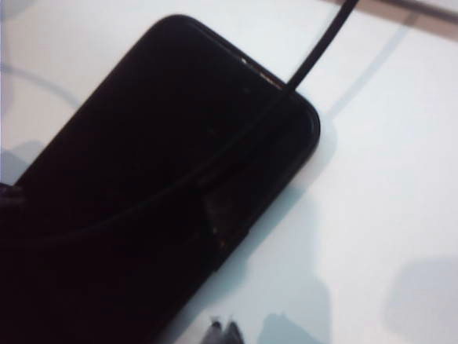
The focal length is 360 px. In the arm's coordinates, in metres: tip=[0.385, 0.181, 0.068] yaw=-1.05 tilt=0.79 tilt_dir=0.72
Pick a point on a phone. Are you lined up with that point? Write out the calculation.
Phone: pixel (150, 204)
Going straight down, the gripper lands at: (248, 312)
Offset right in the picture ≈ -0.036 m
Offset up in the picture ≈ 0.037 m
Picture right, in the arm's axes = (cos(yaw), sin(yaw)) = (cos(-1.05), sin(-1.05)) = (0.498, -0.867)
Picture up, in the arm's axes = (-sin(yaw), cos(yaw)) = (0.867, 0.498)
Move = offset right × picture right + offset up × picture up = -0.036 × (0.498, -0.867) + 0.037 × (0.867, 0.498) = (0.014, 0.050) m
New position = tip + move = (0.385, 0.181) + (0.014, 0.050) = (0.399, 0.231) m
Distance to move = √(0.014² + 0.050²) = 0.052 m
Lined up (within 0.02 m)? 0.052 ≥ 0.02, so no
